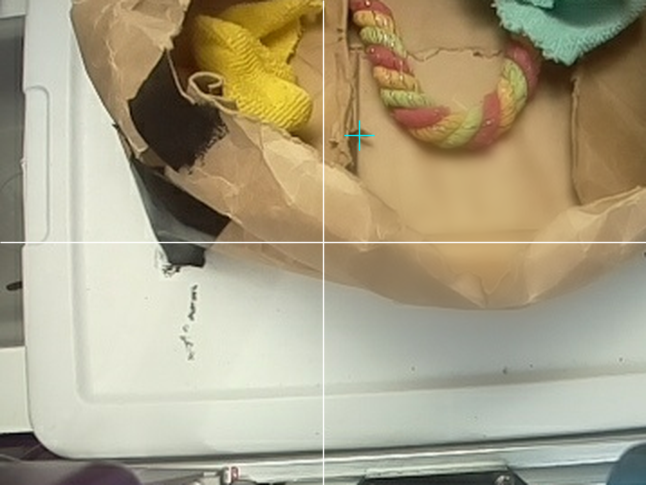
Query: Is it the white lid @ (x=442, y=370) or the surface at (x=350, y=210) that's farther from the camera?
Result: white lid @ (x=442, y=370)
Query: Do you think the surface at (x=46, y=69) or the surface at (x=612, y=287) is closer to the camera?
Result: surface at (x=612, y=287)
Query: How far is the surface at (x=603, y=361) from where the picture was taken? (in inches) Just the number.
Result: 10.6
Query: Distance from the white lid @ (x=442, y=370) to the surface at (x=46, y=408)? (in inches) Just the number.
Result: 7.8
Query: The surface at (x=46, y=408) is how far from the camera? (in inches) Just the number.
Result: 11.6
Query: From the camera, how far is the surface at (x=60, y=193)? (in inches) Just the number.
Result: 12.3
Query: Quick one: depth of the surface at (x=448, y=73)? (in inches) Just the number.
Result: 11.7
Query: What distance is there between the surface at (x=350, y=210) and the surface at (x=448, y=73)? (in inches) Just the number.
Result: 6.2
